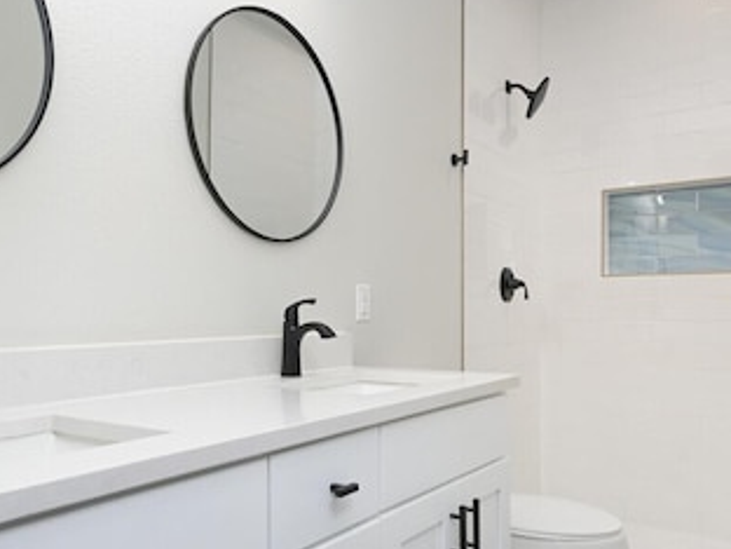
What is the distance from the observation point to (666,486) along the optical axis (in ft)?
9.35

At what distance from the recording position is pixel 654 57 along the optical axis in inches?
117

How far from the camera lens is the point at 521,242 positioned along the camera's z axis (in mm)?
2956

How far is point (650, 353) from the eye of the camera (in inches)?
115

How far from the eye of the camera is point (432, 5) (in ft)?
7.72

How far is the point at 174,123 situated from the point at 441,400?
0.82 m

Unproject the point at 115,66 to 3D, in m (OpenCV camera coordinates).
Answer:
(-0.50, -0.41, 1.33)

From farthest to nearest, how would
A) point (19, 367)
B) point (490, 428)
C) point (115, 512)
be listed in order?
point (490, 428) > point (19, 367) > point (115, 512)

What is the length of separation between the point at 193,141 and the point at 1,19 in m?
0.42

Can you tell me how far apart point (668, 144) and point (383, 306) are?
5.50 feet

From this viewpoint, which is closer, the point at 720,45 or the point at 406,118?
the point at 406,118

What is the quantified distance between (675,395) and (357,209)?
179 cm

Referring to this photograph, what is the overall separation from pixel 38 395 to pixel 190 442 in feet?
1.51

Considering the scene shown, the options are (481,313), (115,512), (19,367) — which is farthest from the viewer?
(481,313)

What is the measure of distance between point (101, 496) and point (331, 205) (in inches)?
49.4

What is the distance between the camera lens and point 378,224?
2051 millimetres

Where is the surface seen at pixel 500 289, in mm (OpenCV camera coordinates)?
(560, 72, 2758)

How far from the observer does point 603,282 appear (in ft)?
9.99

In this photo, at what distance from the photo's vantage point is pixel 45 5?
1.21m

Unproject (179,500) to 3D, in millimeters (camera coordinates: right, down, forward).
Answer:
(-226, 275, 776)

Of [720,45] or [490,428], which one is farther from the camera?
[720,45]

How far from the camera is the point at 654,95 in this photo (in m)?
2.97

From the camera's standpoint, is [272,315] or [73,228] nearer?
[73,228]
